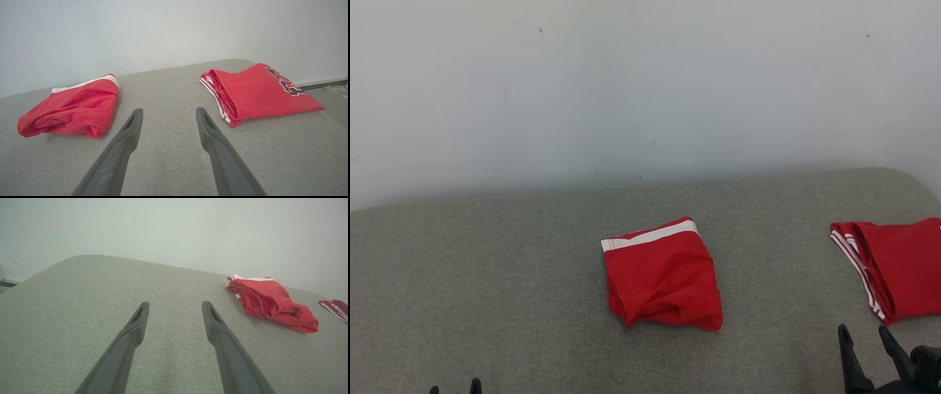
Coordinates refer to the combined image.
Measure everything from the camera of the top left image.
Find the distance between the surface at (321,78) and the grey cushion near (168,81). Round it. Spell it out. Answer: thirty-eight inches
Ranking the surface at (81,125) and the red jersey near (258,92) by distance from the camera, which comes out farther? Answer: the red jersey near (258,92)
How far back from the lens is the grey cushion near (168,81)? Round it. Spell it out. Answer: fifteen inches
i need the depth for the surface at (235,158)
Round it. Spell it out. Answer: three inches
